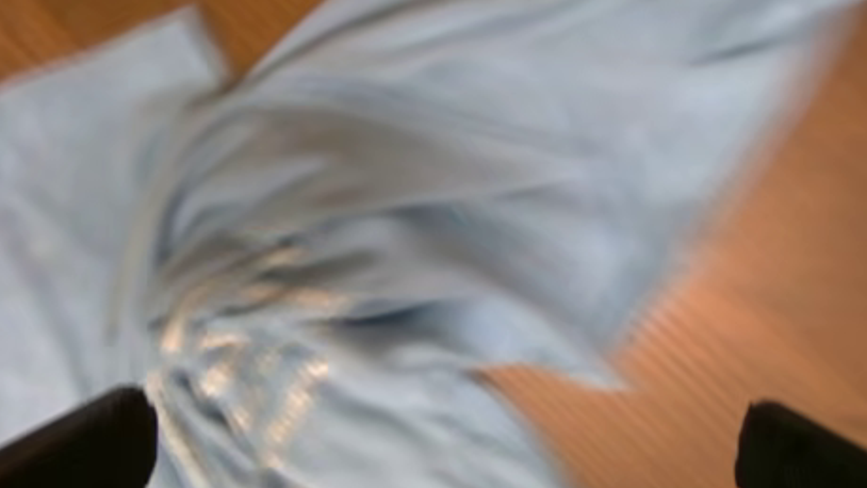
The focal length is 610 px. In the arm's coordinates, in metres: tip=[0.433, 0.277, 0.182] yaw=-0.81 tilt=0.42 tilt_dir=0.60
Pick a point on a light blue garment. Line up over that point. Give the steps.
Light blue garment: pixel (425, 204)
Going straight down, the gripper lands at: (418, 266)
Gap right in the image ≈ 0.002 m
Gap up in the image ≈ 0.027 m
Image right, in the arm's axes = (cos(yaw), sin(yaw)) = (cos(-0.81), sin(-0.81)) = (0.689, -0.724)
Image up, in the arm's axes = (-sin(yaw), cos(yaw)) = (0.724, 0.689)
Move = gap right · image right + gap up · image up = 0.002 · (0.689, -0.724) + 0.027 · (0.724, 0.689) = (0.021, 0.017) m
Goal = tip + move = (0.433, 0.277) + (0.021, 0.017) = (0.454, 0.294) m
Length of the move = √(0.021² + 0.017²) = 0.027 m
Already lined up (within 0.02 m)? 0.027 ≥ 0.02, so no
